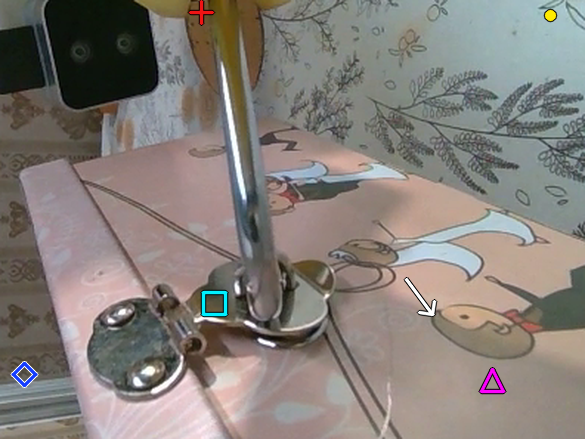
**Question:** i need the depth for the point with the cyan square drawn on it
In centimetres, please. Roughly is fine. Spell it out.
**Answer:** eight centimetres

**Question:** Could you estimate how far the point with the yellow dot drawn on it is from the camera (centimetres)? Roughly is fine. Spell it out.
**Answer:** sixteen centimetres

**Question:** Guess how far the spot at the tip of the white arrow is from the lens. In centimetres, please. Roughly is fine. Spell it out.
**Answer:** nine centimetres

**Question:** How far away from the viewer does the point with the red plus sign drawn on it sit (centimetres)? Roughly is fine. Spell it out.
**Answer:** nine centimetres

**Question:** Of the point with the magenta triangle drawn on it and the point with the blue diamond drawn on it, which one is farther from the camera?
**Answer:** the point with the blue diamond drawn on it

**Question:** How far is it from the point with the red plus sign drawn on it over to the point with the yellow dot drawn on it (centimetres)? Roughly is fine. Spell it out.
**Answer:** twelve centimetres

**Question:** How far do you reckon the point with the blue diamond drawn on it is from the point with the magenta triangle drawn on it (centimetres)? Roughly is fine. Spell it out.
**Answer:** eighty-two centimetres

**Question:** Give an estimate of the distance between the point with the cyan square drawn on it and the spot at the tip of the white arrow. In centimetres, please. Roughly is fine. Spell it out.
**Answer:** three centimetres

